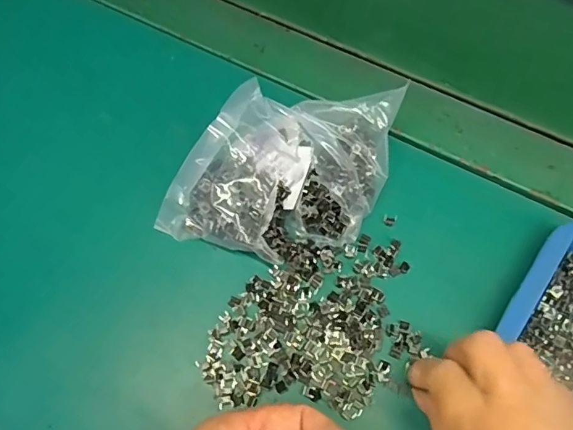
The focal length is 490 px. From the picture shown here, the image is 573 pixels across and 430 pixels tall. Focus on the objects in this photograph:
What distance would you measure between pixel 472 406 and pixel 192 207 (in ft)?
0.656

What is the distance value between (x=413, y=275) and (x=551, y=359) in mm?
94

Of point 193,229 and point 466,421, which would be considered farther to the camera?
point 193,229

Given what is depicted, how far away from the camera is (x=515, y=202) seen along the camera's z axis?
335mm

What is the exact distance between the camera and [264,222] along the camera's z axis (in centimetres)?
30.3

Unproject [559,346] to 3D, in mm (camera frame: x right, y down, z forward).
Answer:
(166, 80, 295)

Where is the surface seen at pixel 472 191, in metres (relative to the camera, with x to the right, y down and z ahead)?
(0.130, -0.016, 0.341)

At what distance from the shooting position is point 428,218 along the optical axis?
33.5 centimetres

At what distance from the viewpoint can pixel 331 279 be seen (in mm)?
318

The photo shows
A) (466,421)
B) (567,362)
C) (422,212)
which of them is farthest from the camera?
(422,212)

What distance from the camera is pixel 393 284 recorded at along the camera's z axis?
1.041 ft

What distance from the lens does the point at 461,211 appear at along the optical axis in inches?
13.19

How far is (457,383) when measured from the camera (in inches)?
9.25

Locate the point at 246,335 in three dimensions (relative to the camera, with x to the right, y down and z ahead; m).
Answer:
(-0.024, 0.074, 0.303)

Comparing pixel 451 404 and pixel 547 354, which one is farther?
pixel 547 354

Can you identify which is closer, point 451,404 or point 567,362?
point 451,404

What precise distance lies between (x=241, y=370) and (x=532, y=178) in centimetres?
23.7

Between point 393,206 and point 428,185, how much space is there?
0.030 m

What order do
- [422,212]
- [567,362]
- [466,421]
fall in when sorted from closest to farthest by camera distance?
[466,421] < [567,362] < [422,212]

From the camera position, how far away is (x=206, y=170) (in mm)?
313

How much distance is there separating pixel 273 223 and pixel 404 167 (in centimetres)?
10.3

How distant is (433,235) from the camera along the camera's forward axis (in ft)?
1.082

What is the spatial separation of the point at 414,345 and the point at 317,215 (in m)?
0.101
